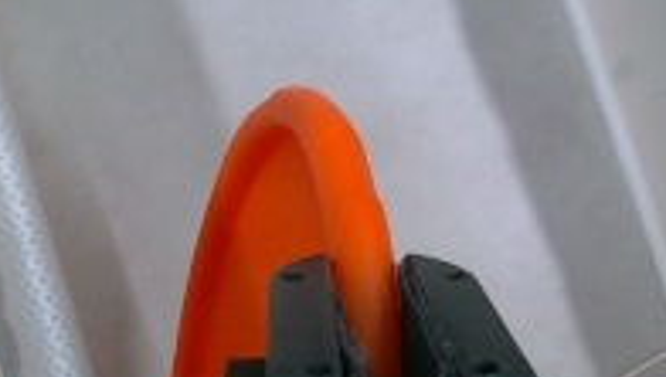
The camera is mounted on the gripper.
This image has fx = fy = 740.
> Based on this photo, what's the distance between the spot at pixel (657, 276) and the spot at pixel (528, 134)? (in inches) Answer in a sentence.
It comes to 3.6 in.
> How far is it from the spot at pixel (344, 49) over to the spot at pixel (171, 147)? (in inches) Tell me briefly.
Estimated: 3.3 in.
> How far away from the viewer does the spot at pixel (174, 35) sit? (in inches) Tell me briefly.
11.5 in.
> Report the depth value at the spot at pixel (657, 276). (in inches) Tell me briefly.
Roughly 13.5 in from the viewpoint.
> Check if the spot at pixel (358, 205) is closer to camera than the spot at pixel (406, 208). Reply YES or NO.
YES.
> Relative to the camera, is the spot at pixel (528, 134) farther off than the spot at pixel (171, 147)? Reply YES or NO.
YES.
